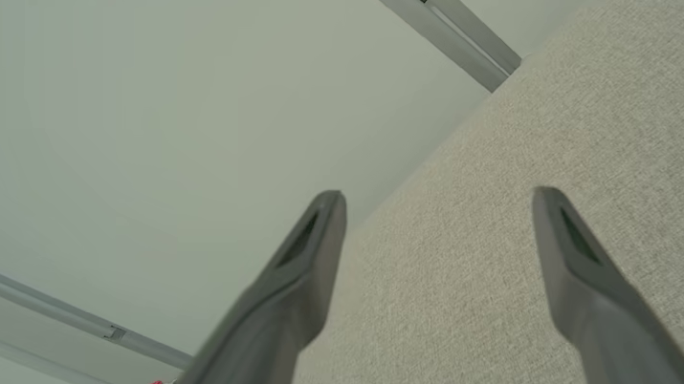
nearest to cam (the surface at (635, 373)|the surface at (434, 304)):
surface at (635, 373)
camera-to-surface at (44, 292) distance (inches):
43.5
the surface at (103, 81) depth from viewpoint (inches):
30.8
Euclidean the surface at (434, 304)–the surface at (616, 347) (inches):
10.0
camera range to the surface at (481, 176) (inches):
13.9
the surface at (103, 81) / the surface at (256, 63) distance (inches):
9.4
closer to camera (the surface at (616, 347) vs the surface at (256, 63)):
surface at (616, 347)
